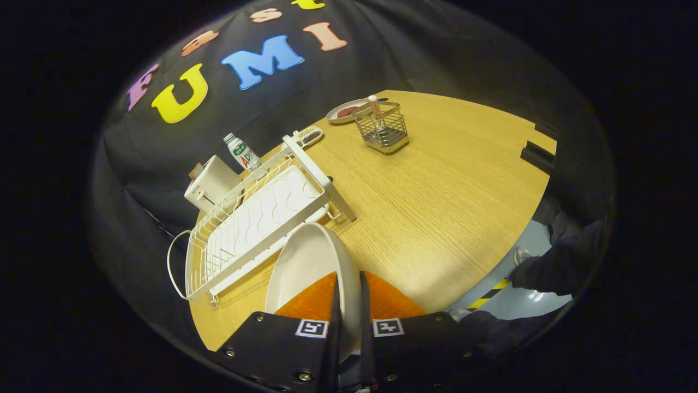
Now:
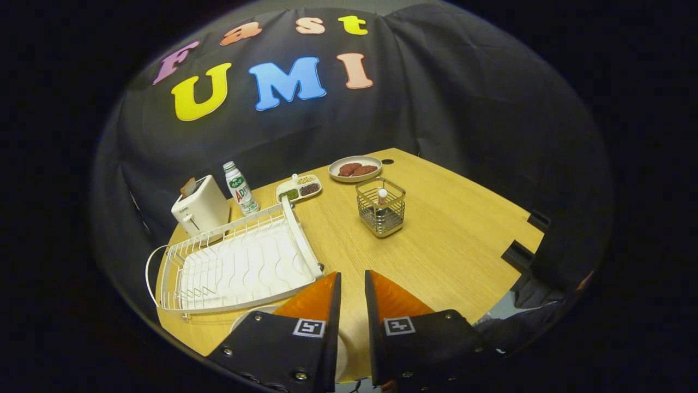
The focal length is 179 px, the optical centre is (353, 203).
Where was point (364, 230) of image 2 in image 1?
[371, 152]
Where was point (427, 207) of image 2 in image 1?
[430, 124]
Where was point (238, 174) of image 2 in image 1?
[239, 142]
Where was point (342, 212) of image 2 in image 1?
[347, 144]
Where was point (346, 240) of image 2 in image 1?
[355, 165]
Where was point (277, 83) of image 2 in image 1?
[253, 63]
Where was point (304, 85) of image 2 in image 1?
[280, 58]
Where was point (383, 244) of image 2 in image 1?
[393, 159]
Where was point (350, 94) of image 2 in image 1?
[328, 55]
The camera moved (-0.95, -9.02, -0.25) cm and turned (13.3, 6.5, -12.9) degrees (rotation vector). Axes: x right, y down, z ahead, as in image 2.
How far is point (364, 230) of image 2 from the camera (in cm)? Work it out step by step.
In image 1: (371, 152)
Lens distortion: too large to triangulate
Depth by eye ≈ 36.9 cm
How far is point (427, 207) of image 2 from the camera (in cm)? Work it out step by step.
In image 1: (430, 124)
Lens distortion: too large to triangulate
Depth by eye ≈ 39.9 cm
